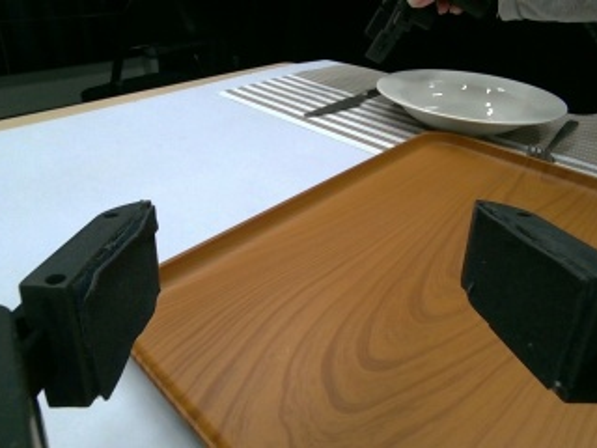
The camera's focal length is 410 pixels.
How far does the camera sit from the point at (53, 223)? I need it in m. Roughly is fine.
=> about 0.29 meters
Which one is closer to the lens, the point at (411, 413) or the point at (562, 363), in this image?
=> the point at (562, 363)
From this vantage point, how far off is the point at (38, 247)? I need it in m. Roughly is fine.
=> about 0.27 meters
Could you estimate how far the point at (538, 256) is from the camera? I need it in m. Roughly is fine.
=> about 0.08 meters
